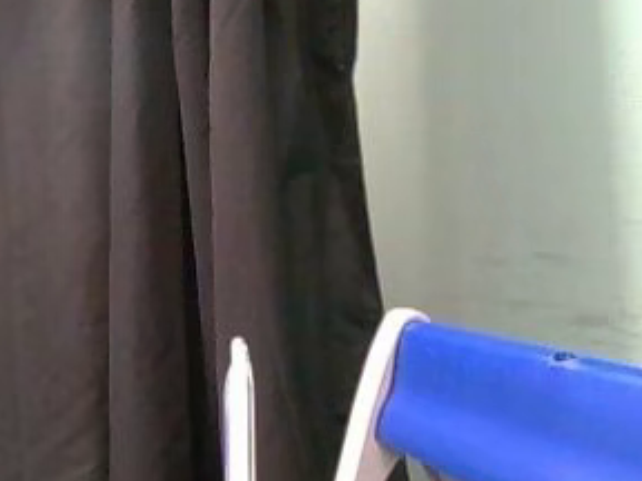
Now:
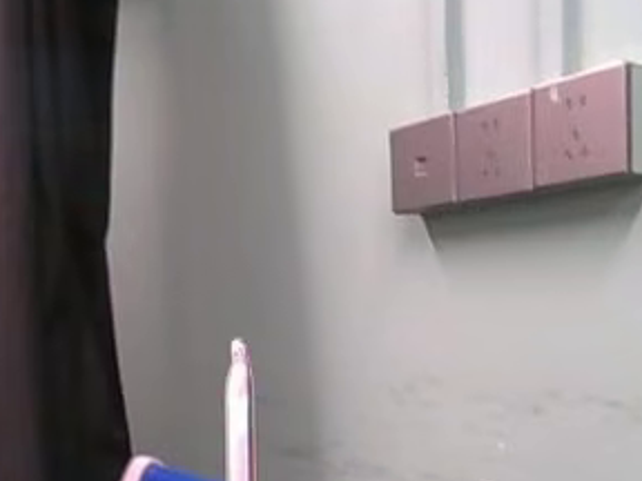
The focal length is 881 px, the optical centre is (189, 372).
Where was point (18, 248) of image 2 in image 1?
[247, 78]
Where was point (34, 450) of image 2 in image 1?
[269, 318]
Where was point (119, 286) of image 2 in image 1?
[369, 135]
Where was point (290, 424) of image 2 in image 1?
[588, 285]
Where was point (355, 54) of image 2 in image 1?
out of view
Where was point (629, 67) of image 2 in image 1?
out of view
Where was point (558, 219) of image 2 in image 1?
out of view
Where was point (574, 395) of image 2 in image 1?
out of view
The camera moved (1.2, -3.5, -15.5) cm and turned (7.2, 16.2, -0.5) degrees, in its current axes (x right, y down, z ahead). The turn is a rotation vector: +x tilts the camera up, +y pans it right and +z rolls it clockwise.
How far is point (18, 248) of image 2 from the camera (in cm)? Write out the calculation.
Same point in image 1: (247, 78)
Lens distortion: small
Without the rotation = (247, 78) rotated by (-7.2, -16.2, 0.5) degrees = (-1, 192)
Parallax in y = 192 - 248 = -56 px
Pixels from centre = 192 - 372 = -180 px
Depth = (focal length * move down - pixels from centre * move ahead) / parallax = (881 * (-3.5) - (-180) * (-15.5)) / (-56) = (-3083.5 - 2790) / (-56) = -5873.5 / (-56) = 104.9 cm
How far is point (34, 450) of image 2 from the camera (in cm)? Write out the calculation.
Same point in image 1: (269, 318)
Lens distortion: small
Without the rotation = (269, 318) rotated by (-7.2, -16.2, 0.5) degrees = (17, 429)
Parallax in y = 429 - 450 = -21 px
Pixels from centre = 429 - 372 = 57 px
Depth = (focal length * move down - pixels from centre * move ahead) / parallax = (881 * (-3.5) - 57 * (-15.5)) / (-21) = (-3083.5 - (-883.5)) / (-21) = -2200 / (-21) = 104.8 cm
